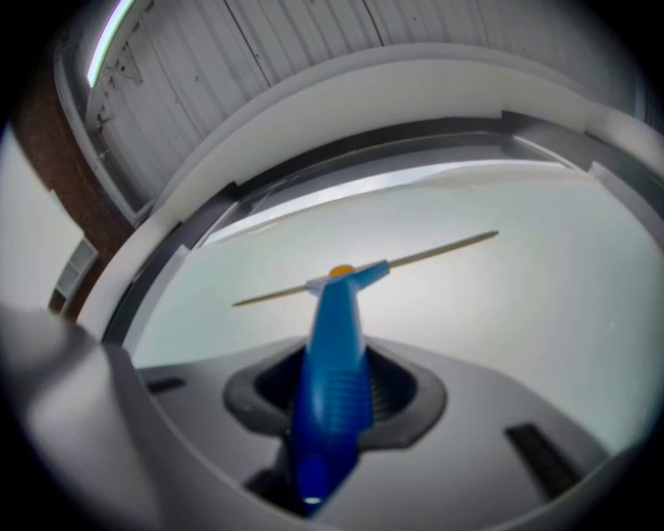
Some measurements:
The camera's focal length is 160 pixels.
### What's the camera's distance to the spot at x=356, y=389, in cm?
6.2 cm

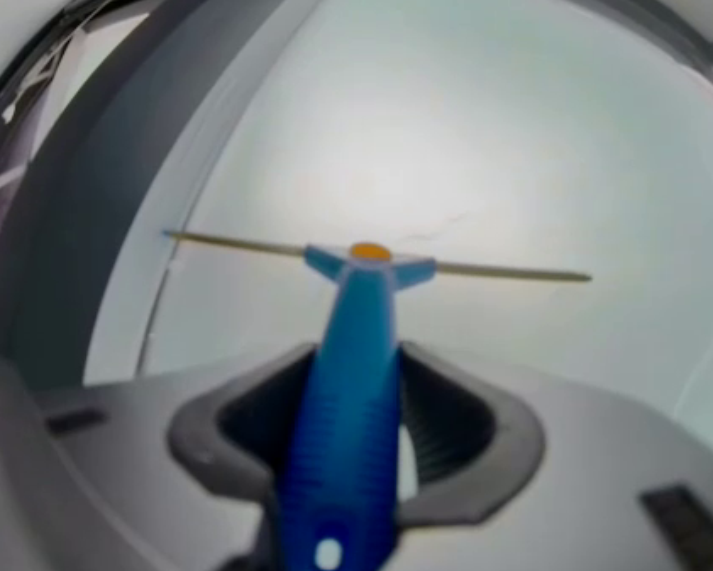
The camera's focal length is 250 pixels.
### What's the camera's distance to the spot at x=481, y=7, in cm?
23.8 cm

